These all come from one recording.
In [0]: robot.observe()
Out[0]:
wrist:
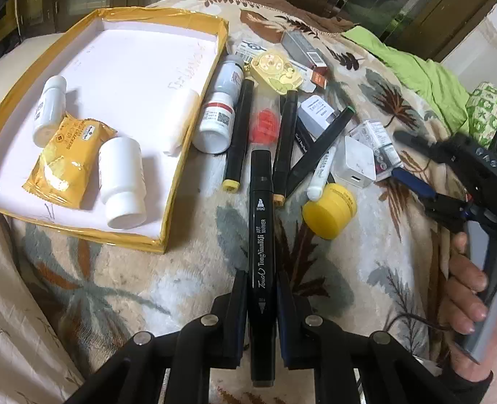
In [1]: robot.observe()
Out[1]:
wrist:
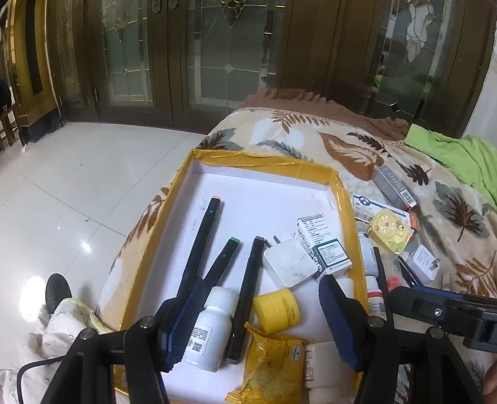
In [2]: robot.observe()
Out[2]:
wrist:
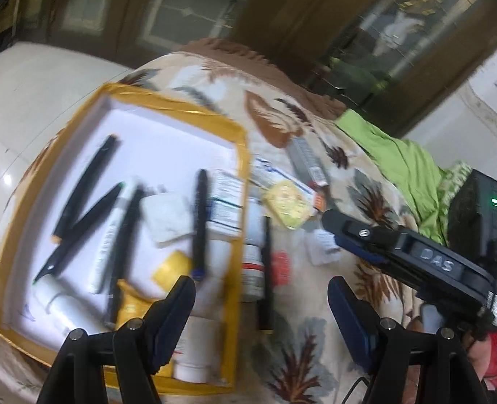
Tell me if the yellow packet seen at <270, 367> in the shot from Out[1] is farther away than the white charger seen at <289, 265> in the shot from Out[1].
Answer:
no
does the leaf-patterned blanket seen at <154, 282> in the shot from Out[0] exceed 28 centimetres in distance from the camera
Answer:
no
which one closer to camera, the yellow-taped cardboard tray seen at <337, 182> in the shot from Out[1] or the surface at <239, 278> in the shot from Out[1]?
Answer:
surface at <239, 278> in the shot from Out[1]
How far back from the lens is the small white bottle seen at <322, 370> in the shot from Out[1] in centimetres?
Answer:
14
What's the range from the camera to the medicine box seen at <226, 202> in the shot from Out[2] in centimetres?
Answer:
24
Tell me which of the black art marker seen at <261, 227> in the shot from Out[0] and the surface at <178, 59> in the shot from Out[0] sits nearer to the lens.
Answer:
black art marker seen at <261, 227> in the shot from Out[0]
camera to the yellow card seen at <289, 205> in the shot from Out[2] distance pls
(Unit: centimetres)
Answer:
29
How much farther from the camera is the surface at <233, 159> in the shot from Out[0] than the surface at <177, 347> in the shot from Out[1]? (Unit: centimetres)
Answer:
11
